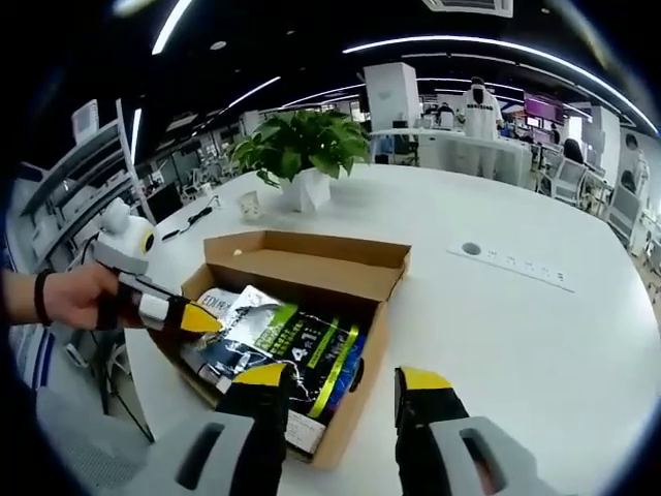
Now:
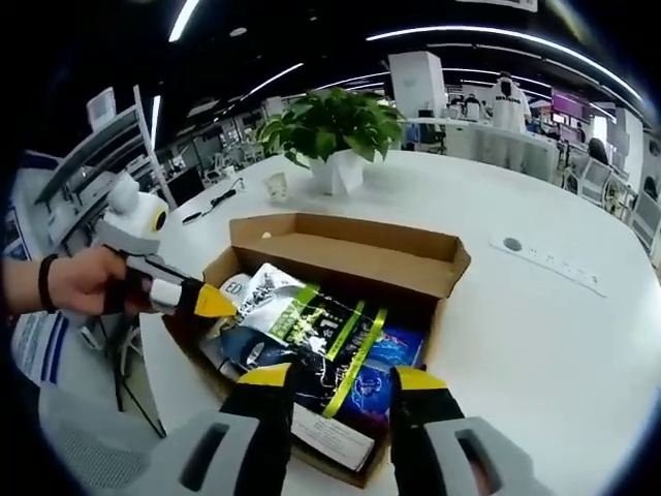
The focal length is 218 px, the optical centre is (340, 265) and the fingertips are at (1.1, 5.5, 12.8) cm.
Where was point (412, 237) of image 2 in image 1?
[367, 248]
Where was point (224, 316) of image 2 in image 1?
[210, 331]
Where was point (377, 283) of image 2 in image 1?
[331, 293]
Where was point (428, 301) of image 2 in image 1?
[370, 305]
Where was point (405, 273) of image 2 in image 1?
[356, 281]
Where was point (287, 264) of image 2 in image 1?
[256, 278]
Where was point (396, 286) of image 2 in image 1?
[345, 294]
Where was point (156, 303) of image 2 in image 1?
[145, 317]
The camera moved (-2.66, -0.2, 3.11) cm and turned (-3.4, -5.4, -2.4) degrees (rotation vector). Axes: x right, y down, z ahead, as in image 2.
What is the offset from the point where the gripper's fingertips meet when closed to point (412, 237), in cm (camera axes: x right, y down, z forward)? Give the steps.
Same point in image 1: (367, 248)
Lens distortion: too large to triangulate
Depth ≈ 31.3 cm
Right of the camera ≈ 10.8 cm
Down from the camera ≈ -4.3 cm
Offset = (right, down, depth) - fingertips = (10.8, -4.3, 31.3) - (1.1, 5.5, 12.8) = (9.7, -9.8, 18.5) cm
Is that point where the fingertips would close? no
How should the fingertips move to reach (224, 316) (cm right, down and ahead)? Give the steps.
Same point in image 1: (210, 331)
Lens distortion: too large to triangulate
Depth ≈ 21.0 cm
Right of the camera ≈ -12.7 cm
Down from the camera ≈ 5.5 cm
Offset = (right, down, depth) - fingertips = (-12.7, 5.5, 21.0) - (1.1, 5.5, 12.8) = (-13.8, 0.0, 8.2) cm
Is that point where the fingertips would close? no
